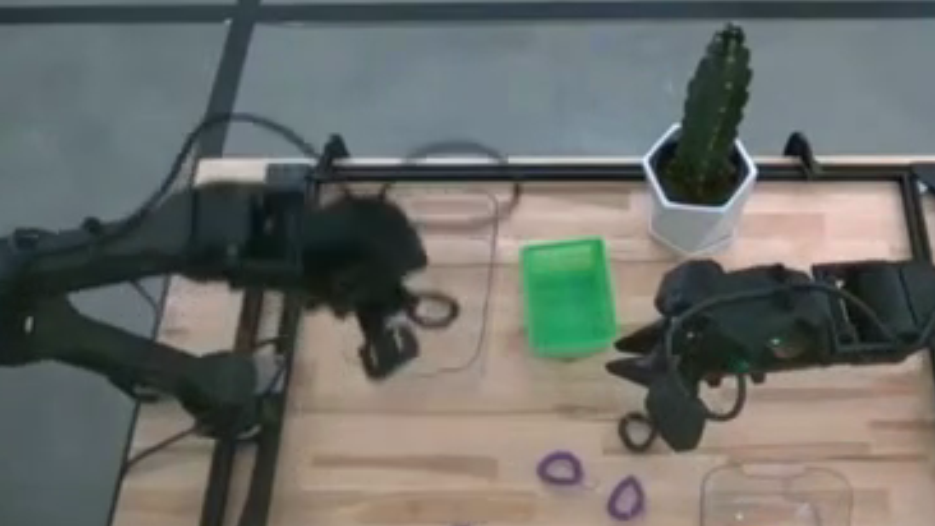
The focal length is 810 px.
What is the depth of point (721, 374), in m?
0.704
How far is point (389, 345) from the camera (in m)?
0.743
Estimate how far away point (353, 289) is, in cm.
73.9
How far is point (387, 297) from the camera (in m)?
0.771
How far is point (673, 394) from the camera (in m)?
0.656
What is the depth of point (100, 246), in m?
0.632
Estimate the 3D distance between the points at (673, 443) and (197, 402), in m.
0.542
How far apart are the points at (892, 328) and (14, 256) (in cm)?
68.8
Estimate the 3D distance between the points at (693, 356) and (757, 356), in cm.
5.7
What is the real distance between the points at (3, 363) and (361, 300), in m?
0.307
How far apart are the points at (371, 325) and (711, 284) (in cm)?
31.8
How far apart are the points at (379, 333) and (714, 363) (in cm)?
30.6
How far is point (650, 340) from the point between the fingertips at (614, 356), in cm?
3.7
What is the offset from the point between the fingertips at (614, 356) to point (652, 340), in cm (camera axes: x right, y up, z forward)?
3.6, 1.5, -0.8
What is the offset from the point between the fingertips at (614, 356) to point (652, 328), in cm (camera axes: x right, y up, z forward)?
3.5, 2.7, -1.4
